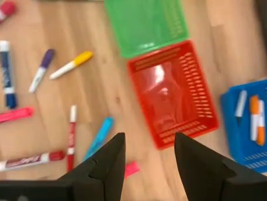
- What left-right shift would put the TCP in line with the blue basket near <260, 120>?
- Something like 23.3 centimetres to the right.
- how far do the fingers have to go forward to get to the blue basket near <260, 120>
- 23.0 centimetres ahead.
